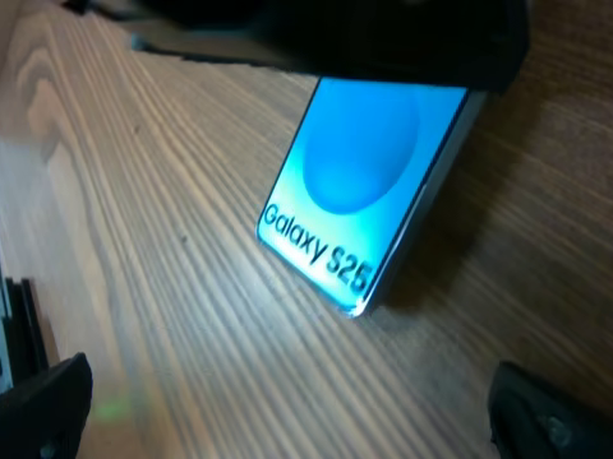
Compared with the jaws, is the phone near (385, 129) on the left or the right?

In this image, the phone near (385, 129) sits on the gripper's right.

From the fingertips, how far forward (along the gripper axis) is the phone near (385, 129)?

Looking down the gripper's axis, the fingertips are behind the phone near (385, 129) by 2.1 inches.

